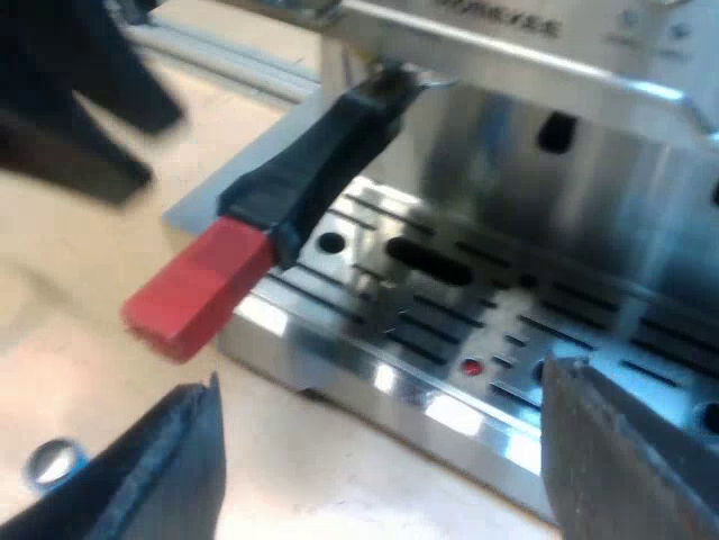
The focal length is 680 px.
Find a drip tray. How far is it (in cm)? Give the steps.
Location: (420, 320)
Edge pixels: (436, 455), (540, 252)
Size in pixels = sqrt((540 - 436)^2 + (455 - 252)^2) = 228 px
Real size: about 13.2 cm
Depth = focal length * real size / size in pixels = 680 * 13.2 / 228 = 39.4 cm
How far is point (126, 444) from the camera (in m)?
0.09
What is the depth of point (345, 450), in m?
0.38
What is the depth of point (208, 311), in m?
0.20
